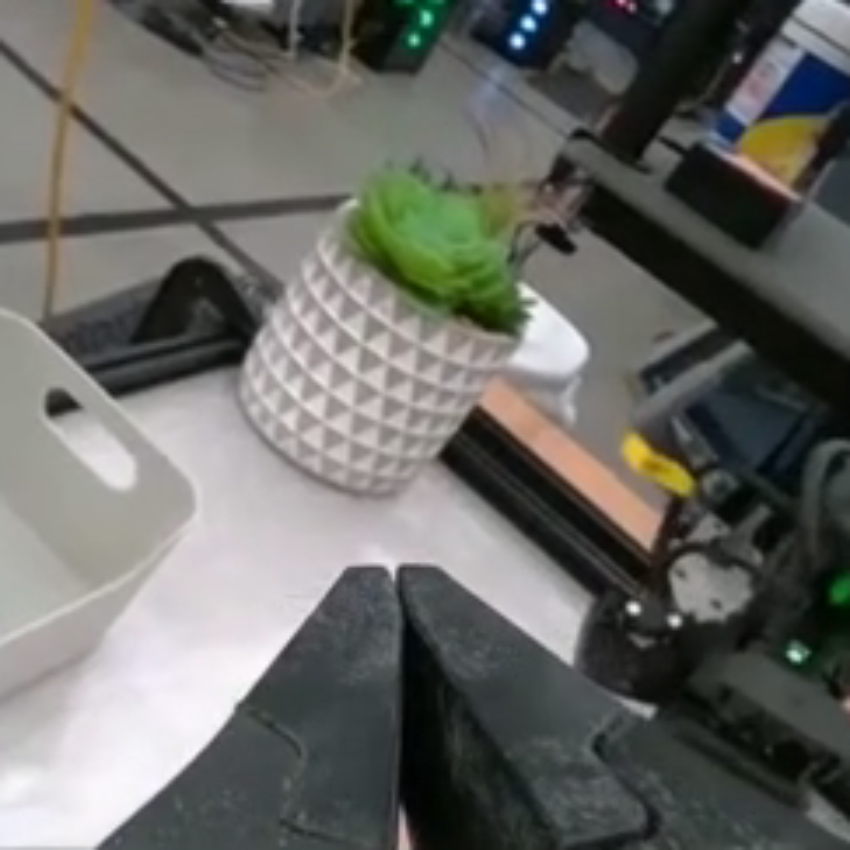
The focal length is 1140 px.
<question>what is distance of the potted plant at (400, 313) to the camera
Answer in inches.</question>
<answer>23.9 inches</answer>
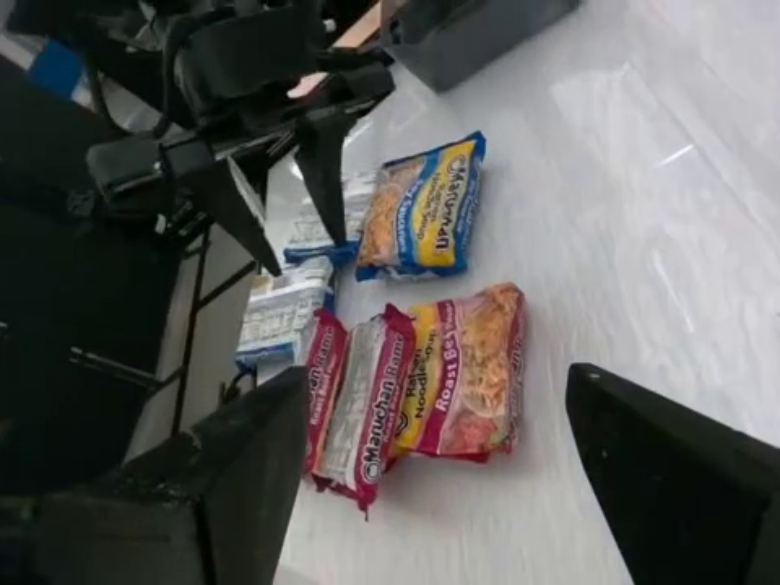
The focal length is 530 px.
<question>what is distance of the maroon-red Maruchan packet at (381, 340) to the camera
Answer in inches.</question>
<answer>14.7 inches</answer>
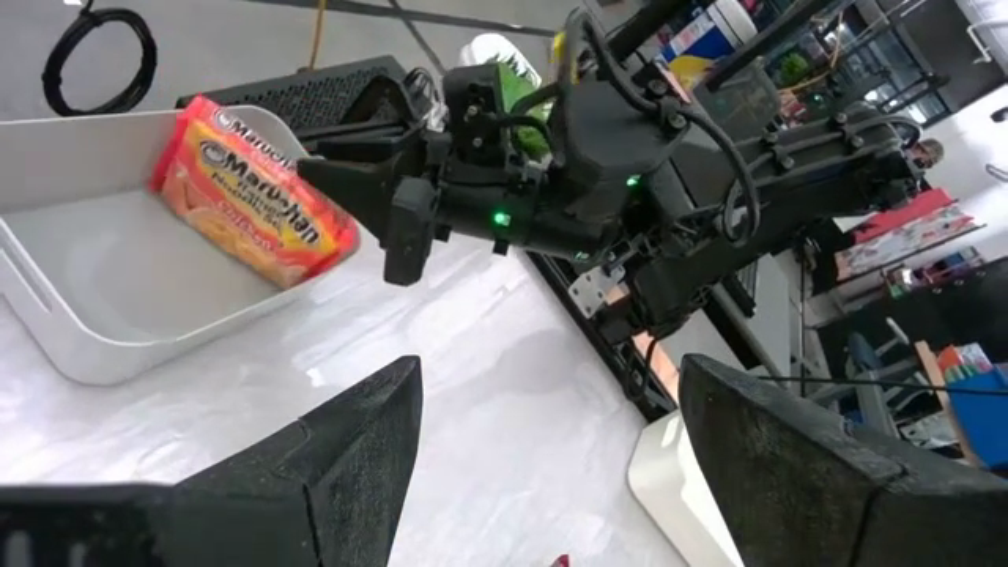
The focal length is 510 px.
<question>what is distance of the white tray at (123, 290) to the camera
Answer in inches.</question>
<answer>13.3 inches</answer>
